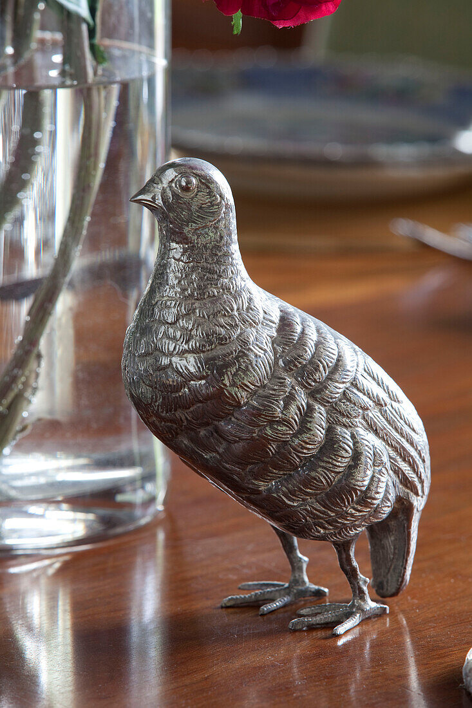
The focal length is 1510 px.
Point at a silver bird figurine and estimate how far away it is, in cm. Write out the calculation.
Pixel: (272, 405)
Opposite edges: (143, 186), (385, 611)
Size in the image = √((385 − 143)² + (611 − 186)²) = 489 px
True size ≈ 13.2 cm
Depth = focal length × true size ÷ size in the image = 1510 × 13.2 ÷ 489 = 40.8 cm
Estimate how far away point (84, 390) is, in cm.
50.5
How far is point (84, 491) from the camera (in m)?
0.501
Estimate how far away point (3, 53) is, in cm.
49.9
